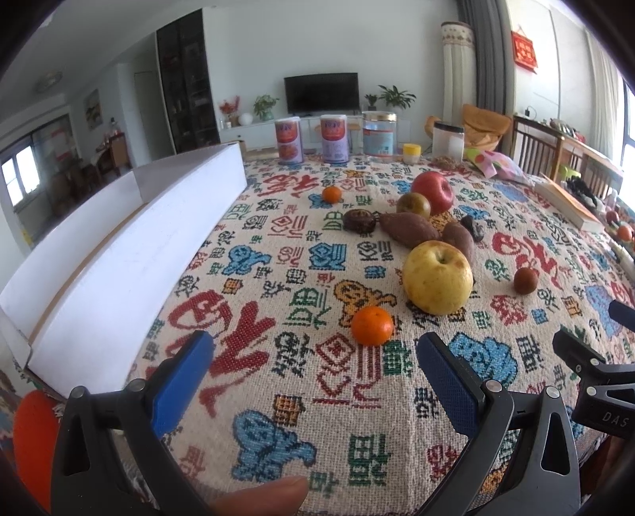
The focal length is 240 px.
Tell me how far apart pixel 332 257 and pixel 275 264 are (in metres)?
0.066

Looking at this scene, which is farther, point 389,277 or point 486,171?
point 486,171

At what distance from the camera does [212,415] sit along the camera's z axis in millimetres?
145

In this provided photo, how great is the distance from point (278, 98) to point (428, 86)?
1821 millimetres

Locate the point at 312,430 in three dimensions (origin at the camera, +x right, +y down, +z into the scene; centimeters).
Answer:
(-0.1, 11.3, 13.7)

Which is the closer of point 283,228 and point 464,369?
point 464,369

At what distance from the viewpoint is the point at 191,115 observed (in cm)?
257.0

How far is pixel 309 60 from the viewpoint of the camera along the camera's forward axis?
7.056ft

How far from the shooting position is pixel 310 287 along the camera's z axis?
244mm

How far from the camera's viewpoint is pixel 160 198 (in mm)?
225

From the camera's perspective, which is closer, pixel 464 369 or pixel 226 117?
pixel 464 369

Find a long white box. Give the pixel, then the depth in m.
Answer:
(131, 245), 0.185 m

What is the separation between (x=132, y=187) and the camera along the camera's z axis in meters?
0.450

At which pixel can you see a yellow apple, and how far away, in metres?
[438,278], 0.177 metres

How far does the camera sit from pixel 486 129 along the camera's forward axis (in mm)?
1618

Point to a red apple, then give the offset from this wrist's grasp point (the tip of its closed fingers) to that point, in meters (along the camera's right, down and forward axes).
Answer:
[433,191], offset (0.166, -0.133, 0.171)

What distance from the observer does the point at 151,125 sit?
3.190m

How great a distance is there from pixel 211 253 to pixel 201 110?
10.716ft

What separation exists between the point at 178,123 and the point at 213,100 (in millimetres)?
669

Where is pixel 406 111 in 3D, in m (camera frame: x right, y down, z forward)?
(1.086, -1.780, 2.349)

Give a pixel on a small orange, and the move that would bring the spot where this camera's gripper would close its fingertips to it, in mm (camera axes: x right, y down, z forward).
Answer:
(372, 326), offset (44, 13, 45)
